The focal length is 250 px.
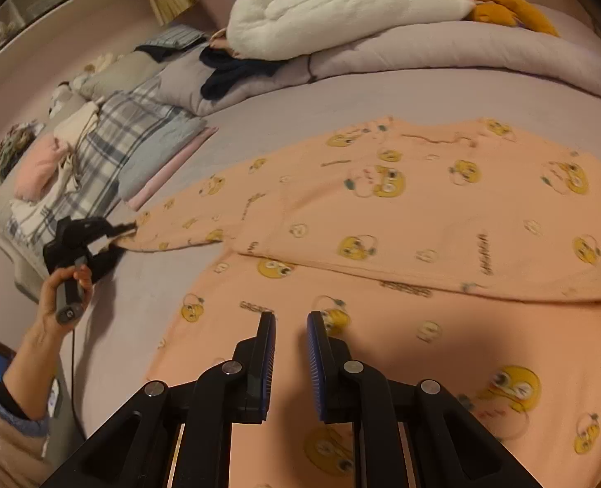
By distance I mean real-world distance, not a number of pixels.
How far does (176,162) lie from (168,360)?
1.386 ft

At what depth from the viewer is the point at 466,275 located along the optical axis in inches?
4.88

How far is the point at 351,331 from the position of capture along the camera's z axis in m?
0.134

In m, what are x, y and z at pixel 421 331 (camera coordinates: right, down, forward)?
(0.064, 0.045, 0.118)

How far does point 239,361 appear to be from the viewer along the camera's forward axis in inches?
3.05

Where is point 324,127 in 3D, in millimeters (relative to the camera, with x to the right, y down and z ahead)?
(31, -150, 304)

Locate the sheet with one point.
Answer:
(291,108)

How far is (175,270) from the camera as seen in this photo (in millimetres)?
249

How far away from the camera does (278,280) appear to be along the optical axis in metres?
0.179

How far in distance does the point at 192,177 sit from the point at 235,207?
184 mm

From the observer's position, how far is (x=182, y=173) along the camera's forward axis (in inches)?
16.99

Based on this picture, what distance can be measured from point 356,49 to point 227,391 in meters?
0.514

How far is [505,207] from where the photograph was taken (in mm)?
133

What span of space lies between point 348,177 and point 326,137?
9.6 cm

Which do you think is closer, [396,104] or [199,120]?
[396,104]

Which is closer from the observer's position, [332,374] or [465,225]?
[332,374]

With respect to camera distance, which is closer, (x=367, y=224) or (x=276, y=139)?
(x=367, y=224)

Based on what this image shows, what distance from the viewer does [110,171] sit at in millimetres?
543
